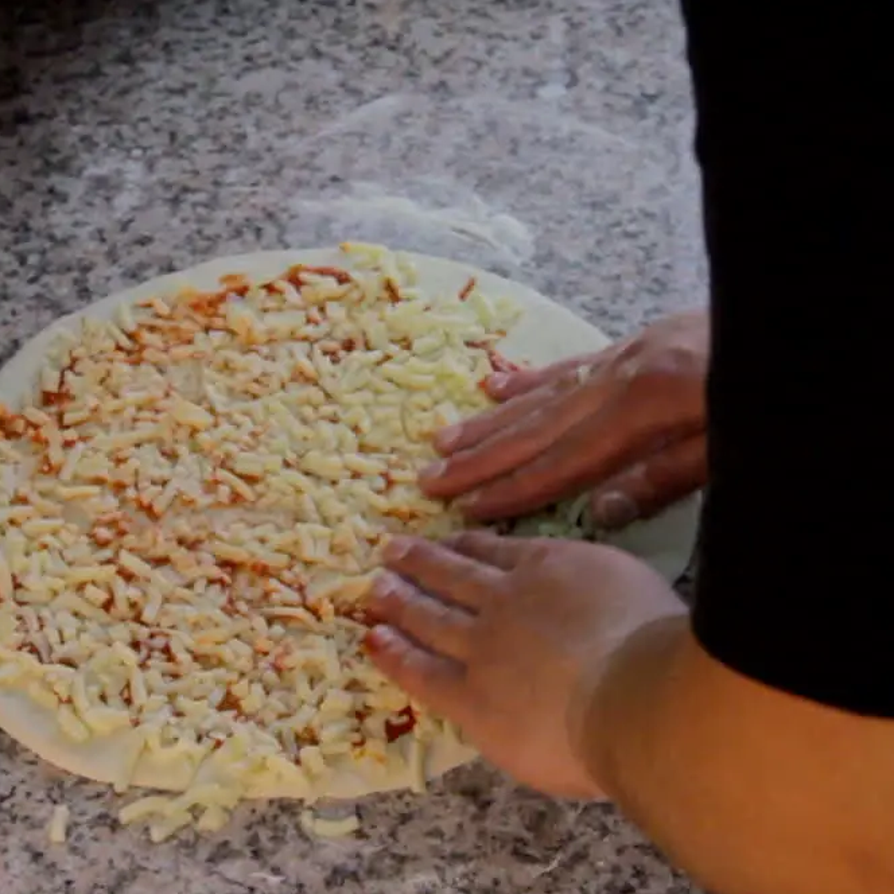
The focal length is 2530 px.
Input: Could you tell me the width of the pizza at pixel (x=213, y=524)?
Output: 30.2cm.
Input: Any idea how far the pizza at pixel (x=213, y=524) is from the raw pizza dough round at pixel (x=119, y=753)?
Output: 12.9cm.
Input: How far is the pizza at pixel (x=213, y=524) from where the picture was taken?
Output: 118.6cm.
